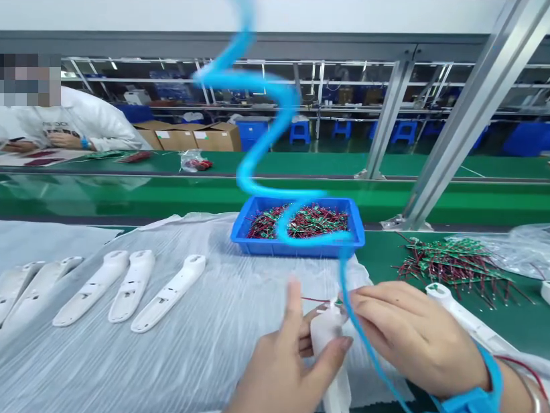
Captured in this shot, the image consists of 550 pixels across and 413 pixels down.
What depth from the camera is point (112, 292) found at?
38.4 centimetres

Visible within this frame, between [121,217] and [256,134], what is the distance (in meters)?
2.479

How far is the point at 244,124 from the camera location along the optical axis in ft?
10.830

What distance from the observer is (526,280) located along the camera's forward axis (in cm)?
33.2

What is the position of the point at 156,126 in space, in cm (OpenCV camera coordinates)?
(-110.5, -100.5, 208.5)

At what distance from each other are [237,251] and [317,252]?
0.163m

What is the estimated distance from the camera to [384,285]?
0.597 feet

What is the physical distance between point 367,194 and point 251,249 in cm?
61.1

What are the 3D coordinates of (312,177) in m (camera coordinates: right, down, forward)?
(0.145, -0.149, 0.780)

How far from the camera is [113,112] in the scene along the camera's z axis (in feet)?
3.641

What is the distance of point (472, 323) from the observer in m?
0.270

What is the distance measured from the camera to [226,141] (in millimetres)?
2098

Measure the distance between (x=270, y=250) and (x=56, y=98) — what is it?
136.3cm

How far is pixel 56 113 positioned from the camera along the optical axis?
1088mm

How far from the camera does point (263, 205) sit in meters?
0.528

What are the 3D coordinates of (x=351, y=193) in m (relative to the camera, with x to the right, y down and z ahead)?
(0.323, -0.069, 0.833)
